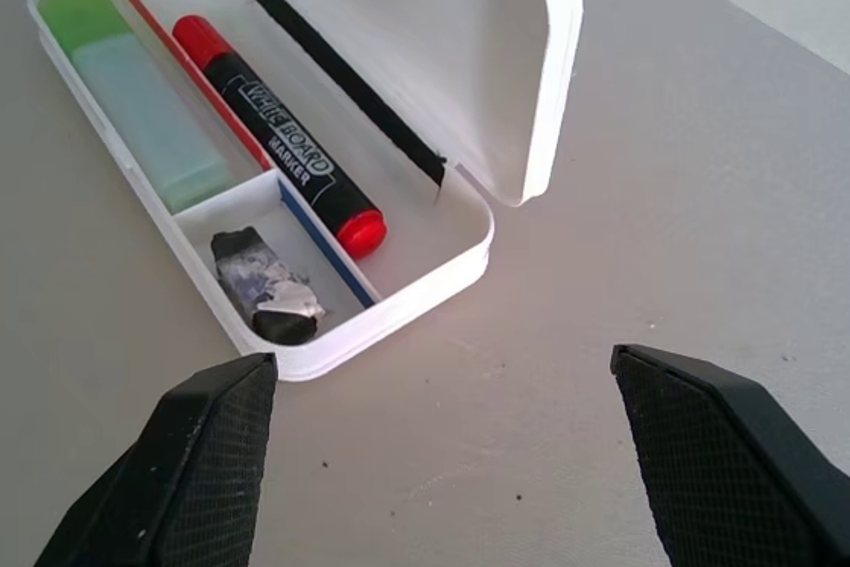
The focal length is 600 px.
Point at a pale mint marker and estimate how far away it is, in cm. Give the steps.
Position in the image: (186, 167)
Edges: (105, 112), (162, 74)
Apparent span = √((162 - 105)² + (112 - 74)²) = 69 px
Physical span ≈ 2.5 cm
Distance from the camera = focal length × physical span / apparent span = 600 × 2.5 / 69 = 21.7 cm
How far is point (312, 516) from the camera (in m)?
0.16
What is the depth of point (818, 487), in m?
0.06
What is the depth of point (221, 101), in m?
0.21
